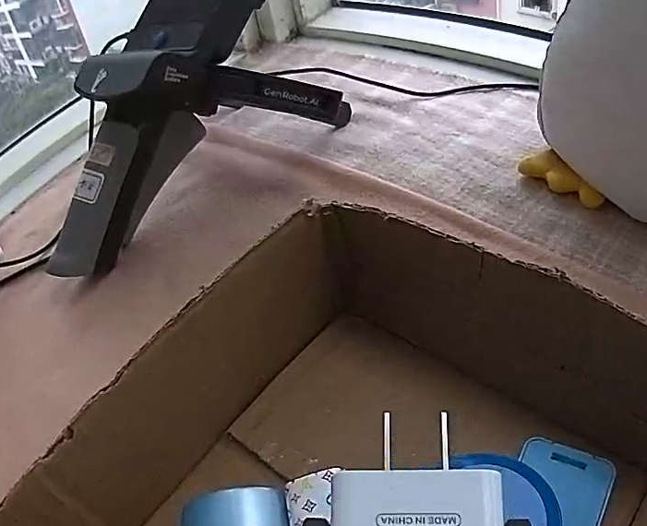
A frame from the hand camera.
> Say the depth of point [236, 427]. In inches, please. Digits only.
8.9
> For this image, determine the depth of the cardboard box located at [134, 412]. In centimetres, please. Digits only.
19.4
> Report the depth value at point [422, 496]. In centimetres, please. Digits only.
10.5
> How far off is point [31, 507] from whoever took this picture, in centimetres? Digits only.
16.7
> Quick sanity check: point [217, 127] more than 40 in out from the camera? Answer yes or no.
no
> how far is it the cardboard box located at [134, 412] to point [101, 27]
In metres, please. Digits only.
0.450
